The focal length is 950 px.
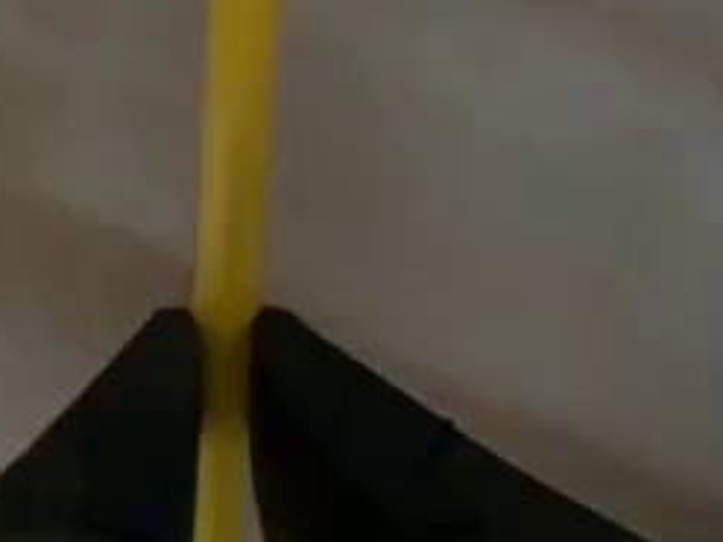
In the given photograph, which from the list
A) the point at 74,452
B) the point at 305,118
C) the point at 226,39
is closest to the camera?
the point at 74,452

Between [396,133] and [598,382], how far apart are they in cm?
4.3

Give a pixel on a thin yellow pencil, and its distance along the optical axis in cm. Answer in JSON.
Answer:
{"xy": [232, 71], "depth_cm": 10.2}

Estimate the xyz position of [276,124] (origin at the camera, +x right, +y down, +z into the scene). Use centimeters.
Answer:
(-1.1, -1.9, 12.2)

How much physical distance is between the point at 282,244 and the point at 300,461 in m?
0.05

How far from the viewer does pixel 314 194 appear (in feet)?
0.41

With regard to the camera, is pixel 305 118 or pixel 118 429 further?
pixel 305 118

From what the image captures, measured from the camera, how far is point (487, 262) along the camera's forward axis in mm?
131

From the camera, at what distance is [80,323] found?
125 mm

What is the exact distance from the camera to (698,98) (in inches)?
5.08

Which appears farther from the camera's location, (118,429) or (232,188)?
(232,188)

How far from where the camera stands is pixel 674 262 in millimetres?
134

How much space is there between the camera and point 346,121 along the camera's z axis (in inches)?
4.85

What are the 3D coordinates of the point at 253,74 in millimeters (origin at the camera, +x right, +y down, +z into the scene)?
(-12, -21, 102)

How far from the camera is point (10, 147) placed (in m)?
0.12

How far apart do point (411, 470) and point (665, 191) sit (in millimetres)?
74

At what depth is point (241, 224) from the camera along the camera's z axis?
10.3 cm
